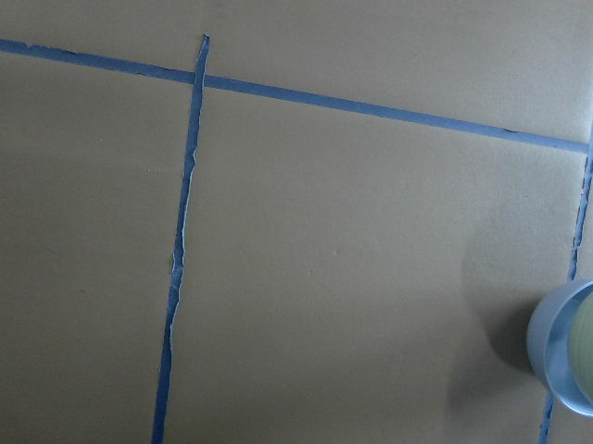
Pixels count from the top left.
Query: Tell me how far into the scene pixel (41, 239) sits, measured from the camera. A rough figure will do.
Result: I'd estimate 35 centimeters.
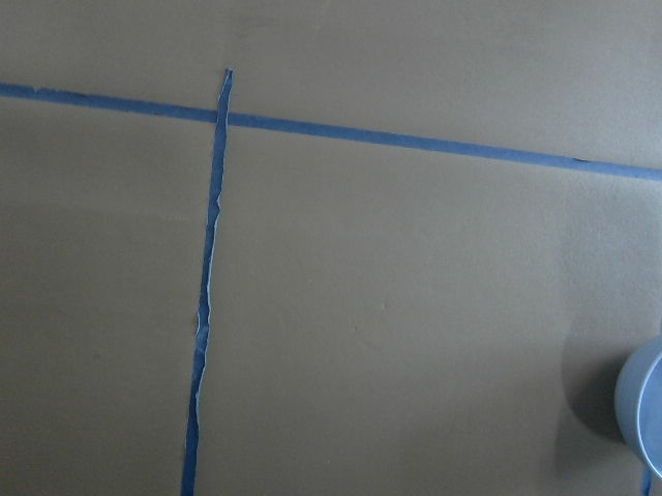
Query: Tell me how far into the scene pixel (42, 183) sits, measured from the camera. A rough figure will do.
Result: I'd estimate 35 centimeters.
